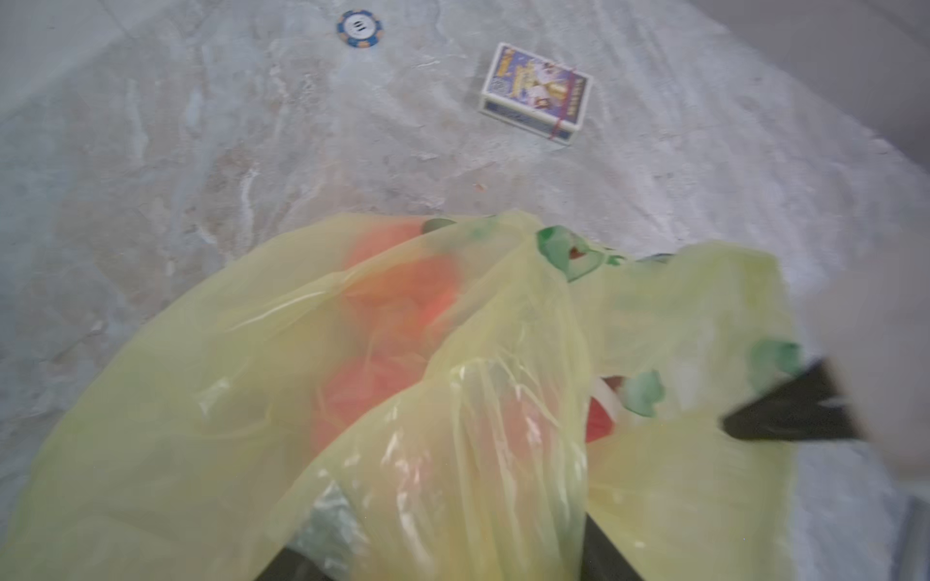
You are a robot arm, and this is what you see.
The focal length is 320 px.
**Question:** Determine the vector, in meters, from the camera's origin to the blue-rimmed chip, with components along x right, y forward, z up.
**Answer:** (-0.083, 0.289, 0.227)

